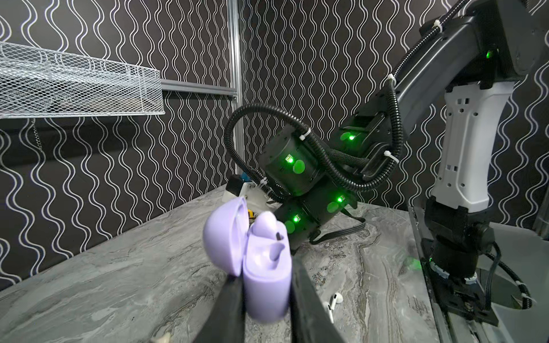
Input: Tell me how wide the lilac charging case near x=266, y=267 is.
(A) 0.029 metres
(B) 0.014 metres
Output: (A) 0.029 metres
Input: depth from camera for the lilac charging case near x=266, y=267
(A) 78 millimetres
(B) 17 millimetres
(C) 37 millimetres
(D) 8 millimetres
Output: (A) 78 millimetres
